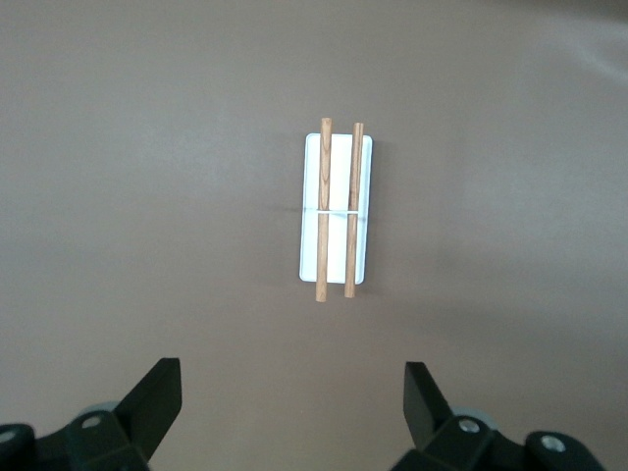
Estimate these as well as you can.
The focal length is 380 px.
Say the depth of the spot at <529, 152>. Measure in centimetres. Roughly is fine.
About 60 centimetres.

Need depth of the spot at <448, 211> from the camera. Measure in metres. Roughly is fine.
About 0.62 metres.

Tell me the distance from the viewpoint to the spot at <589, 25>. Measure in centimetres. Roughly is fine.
About 58 centimetres.

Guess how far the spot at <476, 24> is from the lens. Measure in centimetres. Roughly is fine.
About 59 centimetres.

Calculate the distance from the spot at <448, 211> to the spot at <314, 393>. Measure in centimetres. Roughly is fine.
About 39 centimetres.

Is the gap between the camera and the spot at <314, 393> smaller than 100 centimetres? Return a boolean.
True

